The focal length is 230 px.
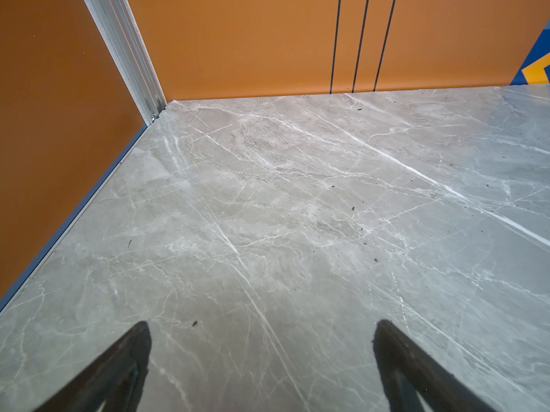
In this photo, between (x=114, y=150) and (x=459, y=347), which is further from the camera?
(x=114, y=150)

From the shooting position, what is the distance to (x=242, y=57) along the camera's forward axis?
388mm

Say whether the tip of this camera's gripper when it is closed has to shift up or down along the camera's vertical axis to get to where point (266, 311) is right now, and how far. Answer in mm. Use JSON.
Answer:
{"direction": "down", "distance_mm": 24}

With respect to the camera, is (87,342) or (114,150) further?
(114,150)

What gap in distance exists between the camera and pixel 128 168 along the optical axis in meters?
0.300

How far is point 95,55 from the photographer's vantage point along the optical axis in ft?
1.105

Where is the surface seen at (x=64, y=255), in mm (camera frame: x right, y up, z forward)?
(-207, -45, 218)

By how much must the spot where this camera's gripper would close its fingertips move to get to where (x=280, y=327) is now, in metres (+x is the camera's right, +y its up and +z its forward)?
(0.008, -0.031, 0.070)

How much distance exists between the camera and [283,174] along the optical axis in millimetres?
267

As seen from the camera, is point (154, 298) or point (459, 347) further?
point (154, 298)

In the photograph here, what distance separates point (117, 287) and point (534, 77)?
2.036 ft

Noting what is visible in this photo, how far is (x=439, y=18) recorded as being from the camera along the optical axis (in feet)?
1.090

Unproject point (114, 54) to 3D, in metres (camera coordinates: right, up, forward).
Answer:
(-0.267, 0.235, 0.368)

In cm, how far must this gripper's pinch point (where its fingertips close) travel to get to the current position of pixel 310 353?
7.7

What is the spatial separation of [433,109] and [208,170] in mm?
317

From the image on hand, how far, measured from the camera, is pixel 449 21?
333 mm

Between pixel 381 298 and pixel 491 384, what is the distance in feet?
0.218

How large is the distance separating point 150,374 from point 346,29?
449 mm

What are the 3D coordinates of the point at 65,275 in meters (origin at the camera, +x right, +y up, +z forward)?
(-0.192, -0.059, 0.204)

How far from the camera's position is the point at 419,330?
15.8 cm

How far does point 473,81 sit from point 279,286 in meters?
0.451

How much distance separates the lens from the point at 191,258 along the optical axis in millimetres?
205

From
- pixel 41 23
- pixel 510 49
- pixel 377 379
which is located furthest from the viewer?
pixel 510 49

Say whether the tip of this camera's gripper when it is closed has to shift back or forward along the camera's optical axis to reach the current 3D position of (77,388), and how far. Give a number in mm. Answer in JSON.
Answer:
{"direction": "back", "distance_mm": 34}

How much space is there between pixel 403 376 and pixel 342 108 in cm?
33.5

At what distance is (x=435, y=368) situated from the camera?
0.230ft

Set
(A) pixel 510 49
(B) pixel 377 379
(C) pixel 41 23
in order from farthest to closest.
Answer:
(A) pixel 510 49 > (C) pixel 41 23 > (B) pixel 377 379
